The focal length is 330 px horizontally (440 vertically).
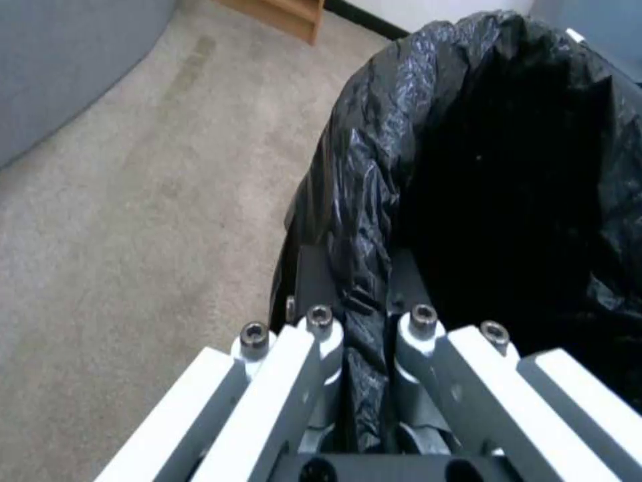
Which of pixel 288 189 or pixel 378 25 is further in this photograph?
pixel 378 25

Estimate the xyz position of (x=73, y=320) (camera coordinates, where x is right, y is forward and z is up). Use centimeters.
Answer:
(-31.1, 40.3, -7.5)

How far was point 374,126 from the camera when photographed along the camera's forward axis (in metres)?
0.120

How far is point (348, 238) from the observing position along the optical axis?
10.7cm

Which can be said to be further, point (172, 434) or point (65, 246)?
point (65, 246)

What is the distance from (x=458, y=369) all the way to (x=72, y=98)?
0.696 m

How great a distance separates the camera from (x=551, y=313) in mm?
213

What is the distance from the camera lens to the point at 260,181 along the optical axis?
2.135 feet

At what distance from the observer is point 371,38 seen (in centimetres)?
130.6

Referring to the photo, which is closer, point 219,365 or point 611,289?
point 219,365

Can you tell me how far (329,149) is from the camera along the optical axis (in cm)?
12.7

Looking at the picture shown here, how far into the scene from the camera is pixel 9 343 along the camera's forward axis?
36.8 cm

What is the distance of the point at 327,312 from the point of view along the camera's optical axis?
0.092 metres

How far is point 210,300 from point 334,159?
1.333 feet

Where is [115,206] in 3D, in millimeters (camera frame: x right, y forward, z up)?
(-326, 511, 40)

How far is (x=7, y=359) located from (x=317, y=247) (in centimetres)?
43.6

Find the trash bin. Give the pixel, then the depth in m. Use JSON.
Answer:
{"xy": [508, 167], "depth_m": 0.193}

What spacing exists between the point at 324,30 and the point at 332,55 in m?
0.143
